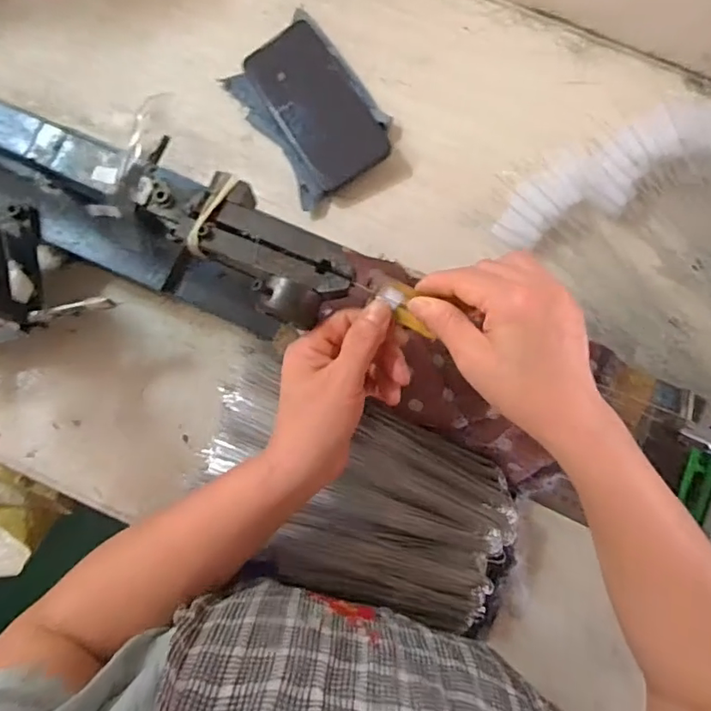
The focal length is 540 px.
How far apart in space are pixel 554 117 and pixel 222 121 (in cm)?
31.9

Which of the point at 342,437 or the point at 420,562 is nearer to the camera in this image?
the point at 342,437

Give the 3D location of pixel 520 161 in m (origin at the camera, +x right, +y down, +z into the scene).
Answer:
(0.156, -0.183, 0.514)

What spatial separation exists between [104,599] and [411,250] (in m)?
0.370

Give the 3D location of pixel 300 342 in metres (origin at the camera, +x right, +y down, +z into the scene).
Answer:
(-0.036, -0.008, 0.352)

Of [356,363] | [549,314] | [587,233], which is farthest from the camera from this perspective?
[587,233]

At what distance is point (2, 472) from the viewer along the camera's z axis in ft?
1.801

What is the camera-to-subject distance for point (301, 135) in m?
0.518

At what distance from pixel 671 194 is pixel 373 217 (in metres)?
0.273

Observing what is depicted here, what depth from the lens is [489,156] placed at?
0.521m

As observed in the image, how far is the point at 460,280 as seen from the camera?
1.045 feet

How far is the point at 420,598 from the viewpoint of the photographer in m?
0.442

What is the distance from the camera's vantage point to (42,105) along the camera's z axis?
0.536 m

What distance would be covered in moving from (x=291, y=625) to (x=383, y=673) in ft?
0.185

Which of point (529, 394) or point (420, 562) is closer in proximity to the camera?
point (529, 394)

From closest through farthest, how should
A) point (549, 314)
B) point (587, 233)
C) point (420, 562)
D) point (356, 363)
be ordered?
point (549, 314) → point (356, 363) → point (420, 562) → point (587, 233)

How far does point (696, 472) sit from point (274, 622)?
35.0 centimetres

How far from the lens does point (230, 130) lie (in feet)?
1.754

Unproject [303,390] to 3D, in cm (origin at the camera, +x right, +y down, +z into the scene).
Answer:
(-3.2, 2.2, 33.7)

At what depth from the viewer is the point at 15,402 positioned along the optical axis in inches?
19.97

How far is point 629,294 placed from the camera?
512 millimetres

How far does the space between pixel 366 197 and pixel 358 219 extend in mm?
23

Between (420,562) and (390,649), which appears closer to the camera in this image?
(390,649)
